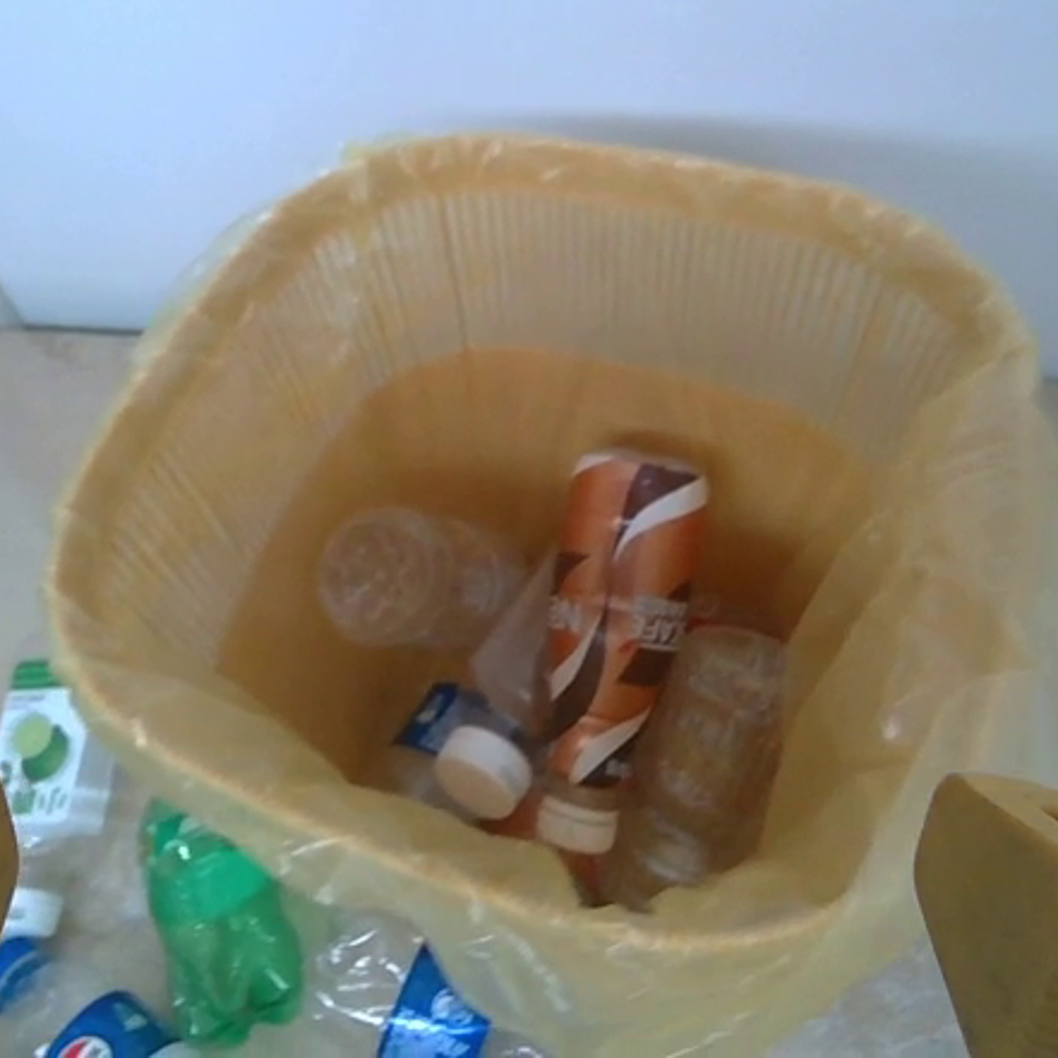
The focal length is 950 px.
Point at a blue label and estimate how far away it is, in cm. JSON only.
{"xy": [433, 1023], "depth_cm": 40.6}
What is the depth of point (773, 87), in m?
0.50
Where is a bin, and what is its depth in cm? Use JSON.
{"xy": [924, 409], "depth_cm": 27.7}
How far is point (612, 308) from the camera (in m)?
0.38
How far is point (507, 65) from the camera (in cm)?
52.4
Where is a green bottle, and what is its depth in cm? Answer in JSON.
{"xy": [231, 939], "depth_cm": 42.8}
